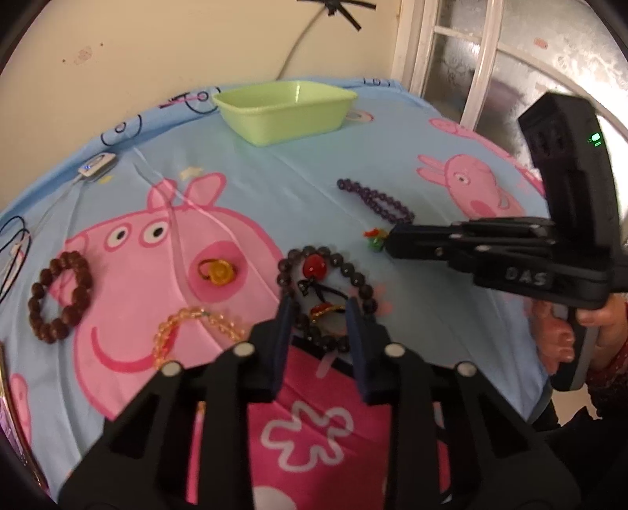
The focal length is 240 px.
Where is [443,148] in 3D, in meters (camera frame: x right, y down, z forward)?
(0.192, -0.153, 0.309)

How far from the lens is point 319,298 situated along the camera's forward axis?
14.1 cm

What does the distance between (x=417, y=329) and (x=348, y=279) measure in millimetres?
54

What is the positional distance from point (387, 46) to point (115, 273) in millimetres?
770

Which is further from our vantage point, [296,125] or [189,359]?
[296,125]

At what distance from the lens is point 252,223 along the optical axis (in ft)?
0.591

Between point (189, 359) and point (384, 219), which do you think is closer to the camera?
point (189, 359)

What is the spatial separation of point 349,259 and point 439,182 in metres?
0.160

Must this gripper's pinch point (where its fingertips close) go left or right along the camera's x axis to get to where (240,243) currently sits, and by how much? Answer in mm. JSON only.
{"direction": "left", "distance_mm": 54}

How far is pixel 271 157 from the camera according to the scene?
0.818ft

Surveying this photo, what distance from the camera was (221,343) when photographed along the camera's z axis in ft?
0.389

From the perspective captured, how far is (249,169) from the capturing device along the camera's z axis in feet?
0.759

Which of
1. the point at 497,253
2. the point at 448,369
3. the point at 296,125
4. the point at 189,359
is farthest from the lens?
the point at 296,125

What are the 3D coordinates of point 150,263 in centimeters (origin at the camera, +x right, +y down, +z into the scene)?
(-12.4, 1.1, 14.9)

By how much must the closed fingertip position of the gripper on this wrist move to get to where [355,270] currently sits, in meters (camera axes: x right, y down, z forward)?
(0.025, -0.021, 0.026)

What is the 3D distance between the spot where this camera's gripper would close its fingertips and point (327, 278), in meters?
0.027

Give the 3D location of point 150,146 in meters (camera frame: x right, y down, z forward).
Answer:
(-0.251, -0.155, 0.279)

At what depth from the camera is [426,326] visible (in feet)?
0.436

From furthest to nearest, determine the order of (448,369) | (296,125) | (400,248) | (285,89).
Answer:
(285,89) > (296,125) > (400,248) > (448,369)

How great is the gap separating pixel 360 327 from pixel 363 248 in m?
0.085

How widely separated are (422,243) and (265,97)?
364 millimetres

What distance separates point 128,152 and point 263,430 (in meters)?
0.404

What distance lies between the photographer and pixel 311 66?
43.4cm

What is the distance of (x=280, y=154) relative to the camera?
0.255 m

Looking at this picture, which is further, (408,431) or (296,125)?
(296,125)

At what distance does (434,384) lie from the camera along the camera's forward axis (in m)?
0.063

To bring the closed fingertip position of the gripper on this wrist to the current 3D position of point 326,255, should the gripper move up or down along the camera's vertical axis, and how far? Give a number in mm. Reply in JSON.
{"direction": "up", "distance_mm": 30}
